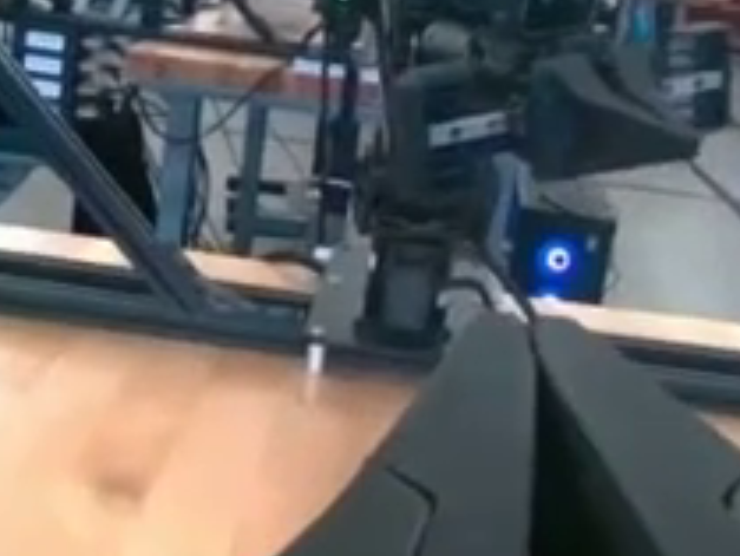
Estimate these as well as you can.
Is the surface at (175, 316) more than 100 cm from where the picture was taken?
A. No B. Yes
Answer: A
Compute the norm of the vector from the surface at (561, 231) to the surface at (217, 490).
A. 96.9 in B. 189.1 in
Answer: A
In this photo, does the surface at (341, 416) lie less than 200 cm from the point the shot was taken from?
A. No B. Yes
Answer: B
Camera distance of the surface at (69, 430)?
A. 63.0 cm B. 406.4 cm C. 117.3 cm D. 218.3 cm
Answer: A
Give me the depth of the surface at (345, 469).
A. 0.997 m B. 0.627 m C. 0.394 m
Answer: B
